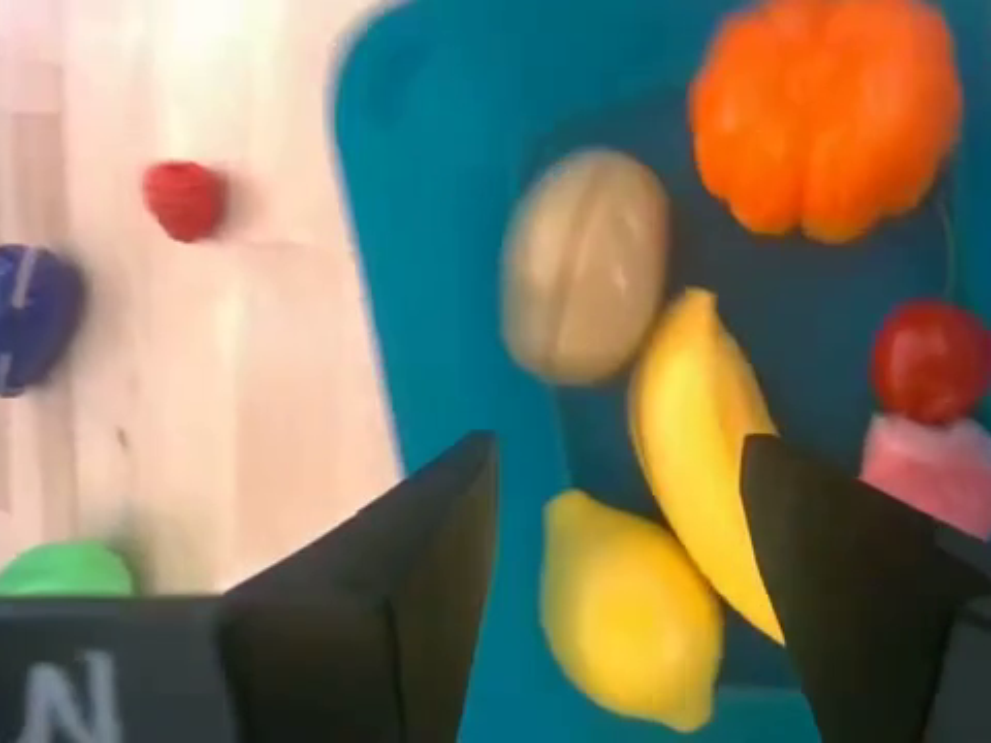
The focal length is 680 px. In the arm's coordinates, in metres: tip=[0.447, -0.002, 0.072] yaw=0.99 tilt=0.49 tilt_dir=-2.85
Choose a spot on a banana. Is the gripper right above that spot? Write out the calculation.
Banana: at (688, 455)
Spot straight below the gripper: (674, 443)
Offset right in the picture: about 0.003 m
Offset up in the picture: about -0.003 m
Picture right, in the arm's axes = (cos(yaw), sin(yaw)) = (cos(0.99), sin(0.99)) = (0.549, 0.836)
Picture up, in the arm's axes = (-sin(yaw), cos(yaw)) = (-0.836, 0.549)
Move = offset right * picture right + offset up * picture up = 0.003 * (0.549, 0.836) + (-0.003) * (-0.836, 0.549) = (0.004, 0.001) m
New position = tip + move = (0.447, -0.002) + (0.004, 0.001) = (0.451, -0.001) m
Length of the move = sqrt(0.004^2 + 0.001^2) = 0.004 m
Lined up (within 0.02 m)? 0.004 < 0.02, so yes
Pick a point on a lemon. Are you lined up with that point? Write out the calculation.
Lemon: at (616, 609)
Spot straight below the gripper: (674, 443)
Offset right in the picture: about -0.013 m
Offset up in the picture: about -0.041 m
Picture right, in the arm's axes = (cos(yaw), sin(yaw)) = (cos(0.99), sin(0.99)) = (0.549, 0.836)
Picture up, in the arm's axes = (-sin(yaw), cos(yaw)) = (-0.836, 0.549)
Move = offset right * picture right + offset up * picture up = -0.013 * (0.549, 0.836) + (-0.041) * (-0.836, 0.549) = (0.027, -0.033) m
New position = tip + move = (0.447, -0.002) + (0.027, -0.033) = (0.474, -0.035) m
Length of the move = sqrt(0.027^2 + (-0.033)^2) = 0.043 m
Lined up (within 0.02 m)? 0.043 >= 0.02, so no
